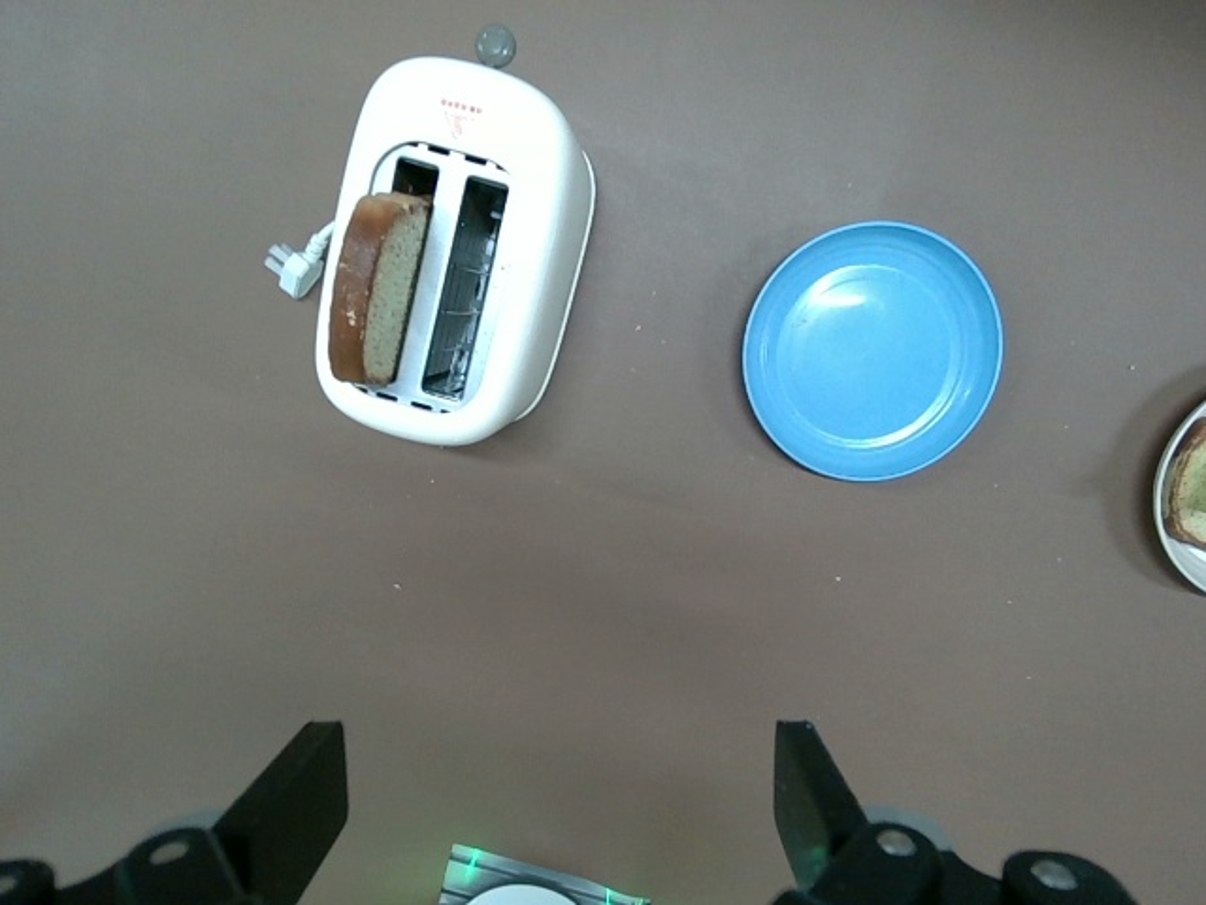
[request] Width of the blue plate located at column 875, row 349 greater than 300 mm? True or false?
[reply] False.
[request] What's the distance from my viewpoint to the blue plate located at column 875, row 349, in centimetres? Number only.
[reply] 57.2
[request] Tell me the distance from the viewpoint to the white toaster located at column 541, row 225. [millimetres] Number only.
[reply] 420
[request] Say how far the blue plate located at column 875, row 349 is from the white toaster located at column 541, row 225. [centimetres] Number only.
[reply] 29.5
